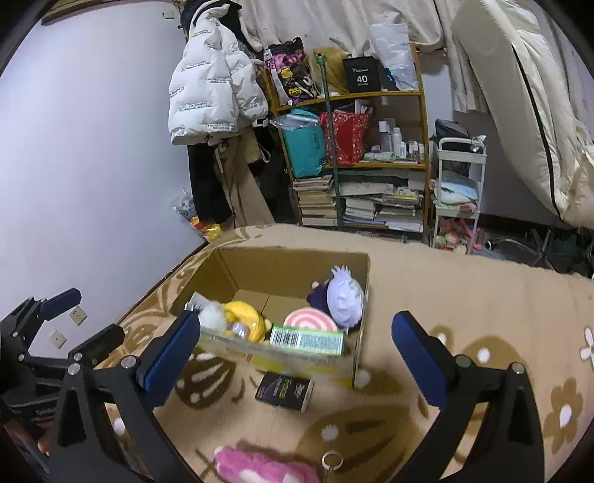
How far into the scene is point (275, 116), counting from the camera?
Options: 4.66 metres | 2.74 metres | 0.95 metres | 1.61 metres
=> 0.95 metres
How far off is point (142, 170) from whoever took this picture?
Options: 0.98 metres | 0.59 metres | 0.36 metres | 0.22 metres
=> 0.98 metres
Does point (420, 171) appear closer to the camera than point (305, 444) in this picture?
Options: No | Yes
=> No
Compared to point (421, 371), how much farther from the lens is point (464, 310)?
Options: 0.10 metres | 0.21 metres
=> 0.21 metres
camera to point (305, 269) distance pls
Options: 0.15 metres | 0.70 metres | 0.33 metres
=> 0.33 metres
